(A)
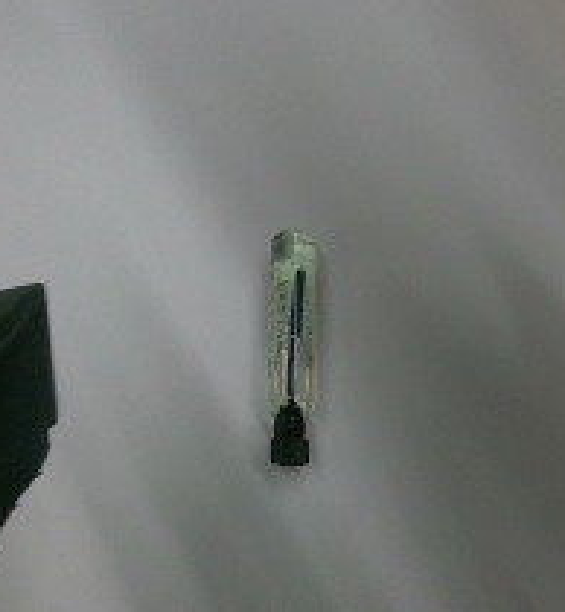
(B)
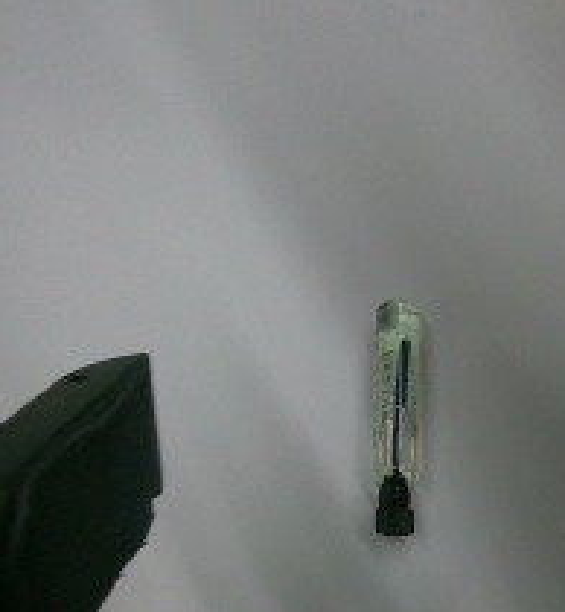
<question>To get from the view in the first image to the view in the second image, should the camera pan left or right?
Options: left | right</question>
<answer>left</answer>
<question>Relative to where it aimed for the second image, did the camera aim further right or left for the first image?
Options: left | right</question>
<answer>right</answer>
